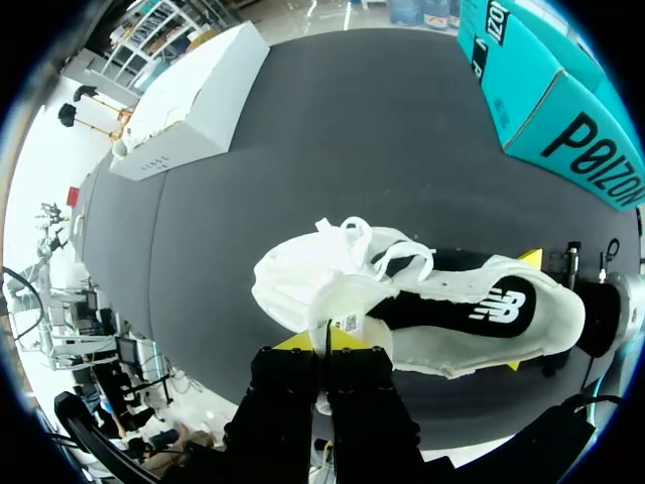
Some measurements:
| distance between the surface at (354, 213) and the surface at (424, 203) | 0.077 meters |
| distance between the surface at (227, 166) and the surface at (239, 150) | 0.030 meters |
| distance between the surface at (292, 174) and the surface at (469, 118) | 0.245 meters |
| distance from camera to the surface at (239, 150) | 0.277 meters |
